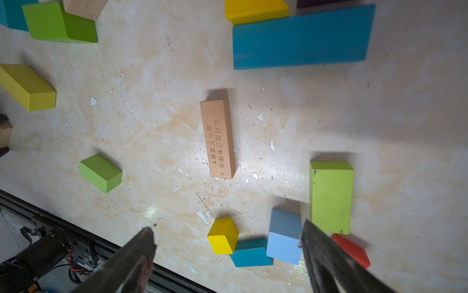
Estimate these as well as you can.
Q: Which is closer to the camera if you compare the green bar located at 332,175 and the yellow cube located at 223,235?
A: the green bar
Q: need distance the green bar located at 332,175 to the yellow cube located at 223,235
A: 0.125 m
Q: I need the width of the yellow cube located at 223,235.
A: 0.038 m
